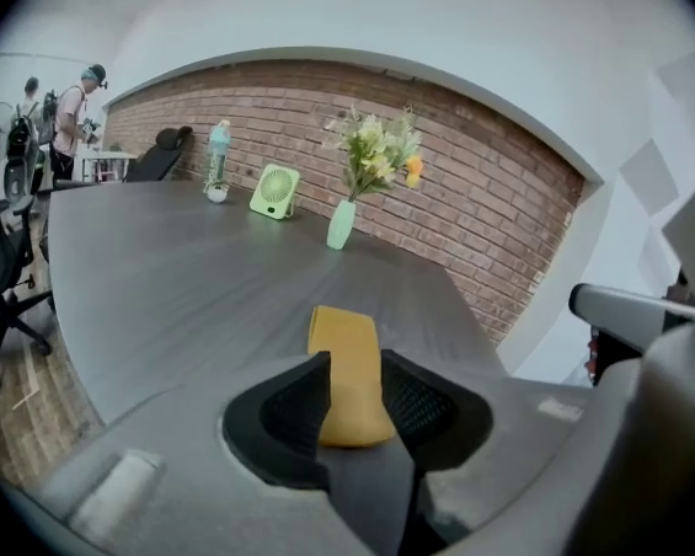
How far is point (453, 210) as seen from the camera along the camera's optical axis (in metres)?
0.65

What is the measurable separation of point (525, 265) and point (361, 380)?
92.4cm

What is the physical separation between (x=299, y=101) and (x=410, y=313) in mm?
970

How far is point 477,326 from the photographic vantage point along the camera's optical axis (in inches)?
14.13

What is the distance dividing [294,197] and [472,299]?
3.134 feet

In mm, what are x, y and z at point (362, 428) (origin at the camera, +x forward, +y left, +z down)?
(129, -10, 121)

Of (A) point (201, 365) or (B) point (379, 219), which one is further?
(B) point (379, 219)

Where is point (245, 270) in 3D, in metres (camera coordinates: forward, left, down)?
(0.283, 0.165, -0.011)

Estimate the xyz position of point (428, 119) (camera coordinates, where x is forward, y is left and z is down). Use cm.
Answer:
(53.6, -31.1, -61.5)

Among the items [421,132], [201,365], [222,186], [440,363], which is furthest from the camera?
[421,132]

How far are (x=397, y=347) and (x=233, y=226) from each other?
439 mm

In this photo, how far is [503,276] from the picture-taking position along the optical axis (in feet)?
2.22

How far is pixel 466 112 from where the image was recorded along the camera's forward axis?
0.48 metres

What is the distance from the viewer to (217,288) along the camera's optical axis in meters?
0.23

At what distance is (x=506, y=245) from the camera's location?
0.63 metres

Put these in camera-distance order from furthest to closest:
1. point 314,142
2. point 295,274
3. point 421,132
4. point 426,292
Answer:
point 314,142
point 421,132
point 426,292
point 295,274

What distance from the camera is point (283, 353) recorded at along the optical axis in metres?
0.18

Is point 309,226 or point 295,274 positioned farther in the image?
point 309,226

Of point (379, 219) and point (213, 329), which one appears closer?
point (213, 329)

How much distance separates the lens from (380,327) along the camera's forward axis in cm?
27.1

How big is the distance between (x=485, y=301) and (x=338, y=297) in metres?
0.79

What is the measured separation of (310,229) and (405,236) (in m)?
0.40

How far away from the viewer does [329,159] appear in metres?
0.70
